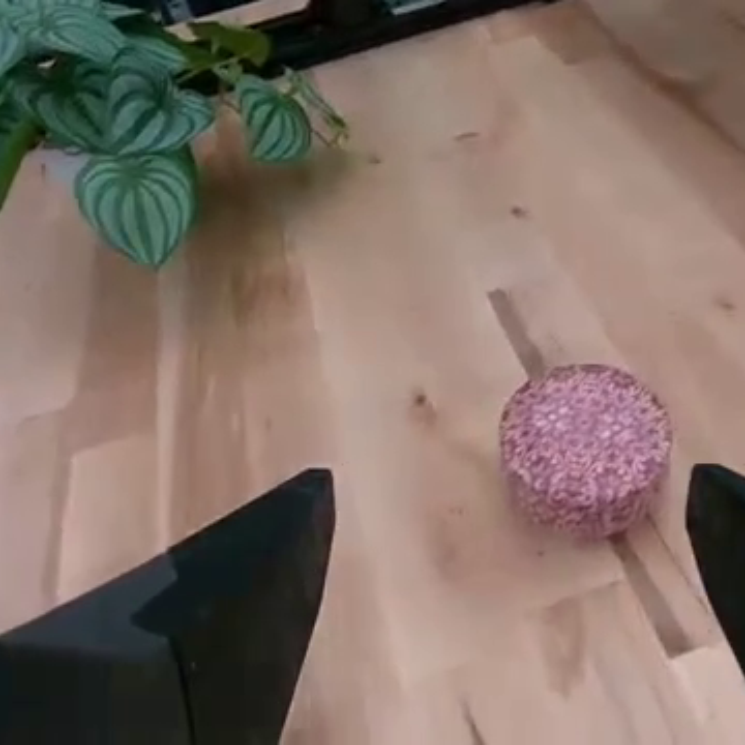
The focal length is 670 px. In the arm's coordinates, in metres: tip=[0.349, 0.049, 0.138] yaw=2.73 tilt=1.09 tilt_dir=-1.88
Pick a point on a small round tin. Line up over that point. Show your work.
Small round tin: at (586, 448)
Where the gripper would land: (567, 727)
Offset right in the image ≈ 0.019 m
Offset up in the image ≈ 0.079 m
Image right, in the arm's axes = (cos(yaw), sin(yaw)) = (cos(2.73), sin(2.73)) = (-0.916, 0.400)
Image up, in the arm's axes = (-sin(yaw), cos(yaw)) = (-0.400, -0.916)
Move = offset right × image right + offset up × image up = 0.019 × (-0.916, 0.400) + 0.079 × (-0.400, -0.916) = (-0.049, -0.065) m
Goal = tip + move = (0.349, 0.049) + (-0.049, -0.065) = (0.300, -0.016) m
Distance to move = √((-0.049)² + (-0.065)²) = 0.081 m
Lined up already (within 0.02 m)? 0.081 ≥ 0.02, so no
